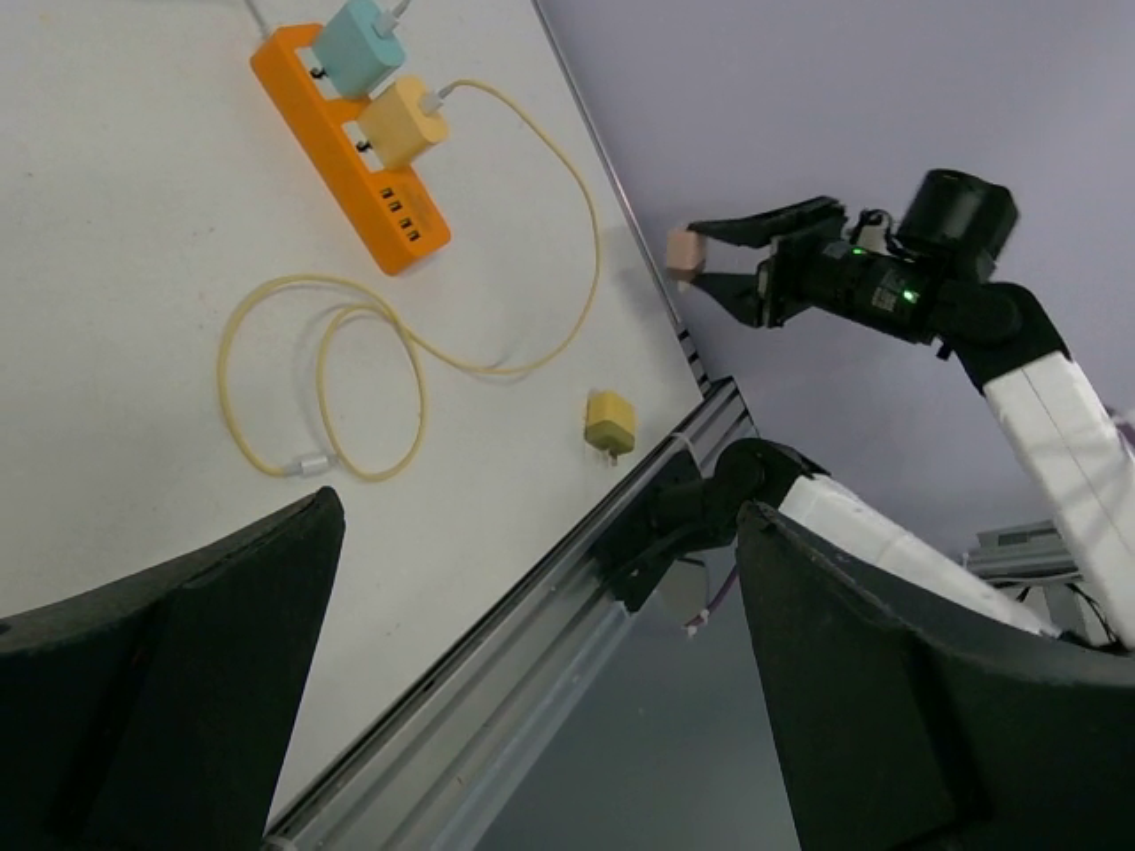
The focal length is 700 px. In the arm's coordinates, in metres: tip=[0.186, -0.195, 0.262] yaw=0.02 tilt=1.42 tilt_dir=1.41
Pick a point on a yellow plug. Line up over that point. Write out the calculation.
Yellow plug: pixel (403, 124)
Spot straight below the gripper: (110, 635)
Gap right in the image ≈ 0.057 m
Gap up in the image ≈ 0.312 m
Image right, in the arm's axes = (cos(yaw), sin(yaw)) = (cos(0.02), sin(0.02)) = (1.000, 0.020)
Image up, in the arm's axes = (-sin(yaw), cos(yaw)) = (-0.020, 1.000)
Move = gap right · image right + gap up · image up = 0.057 · (1.000, 0.020) + 0.312 · (-0.020, 1.000) = (0.051, 0.313) m
New position = tip + move = (0.186, -0.195) + (0.051, 0.313) = (0.237, 0.118) m
Distance to move = √(0.051² + 0.313²) = 0.317 m
Already lined up (within 0.02 m)? 0.317 ≥ 0.02, so no
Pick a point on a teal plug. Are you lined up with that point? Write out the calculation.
Teal plug: pixel (357, 48)
Spot straight below the gripper: (110, 635)
Gap right in the image ≈ 0.017 m
Gap up in the image ≈ 0.341 m
Image right, in the arm's axes = (cos(yaw), sin(yaw)) = (cos(0.02), sin(0.02)) = (1.000, 0.020)
Image up, in the arm's axes = (-sin(yaw), cos(yaw)) = (-0.020, 1.000)
Move = gap right · image right + gap up · image up = 0.017 · (1.000, 0.020) + 0.341 · (-0.020, 1.000) = (0.010, 0.341) m
New position = tip + move = (0.186, -0.195) + (0.010, 0.341) = (0.196, 0.146) m
Distance to move = √(0.010² + 0.341²) = 0.341 m
Lined up (within 0.02 m)? 0.341 ≥ 0.02, so no
